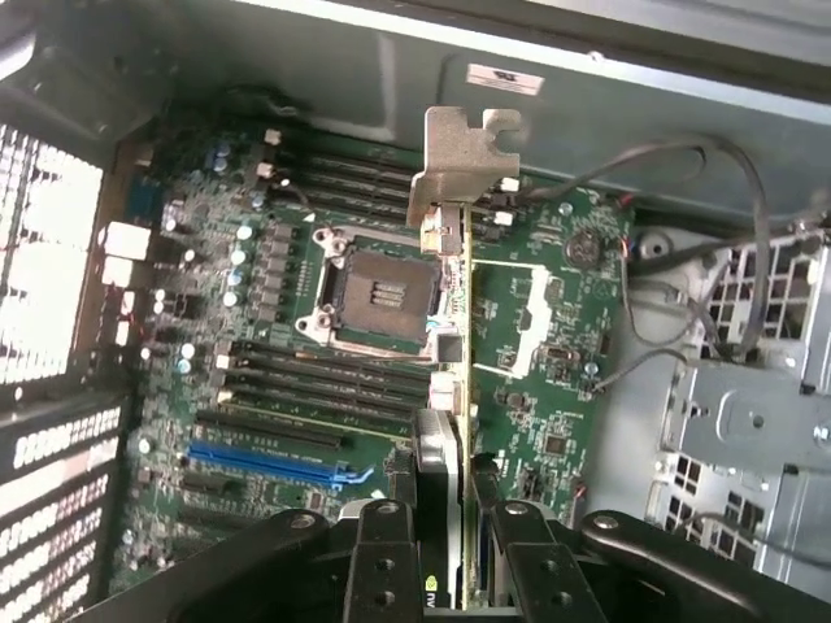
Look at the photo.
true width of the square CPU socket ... 2.4 inches
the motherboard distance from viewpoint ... 12.5 inches
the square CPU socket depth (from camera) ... 12.4 inches
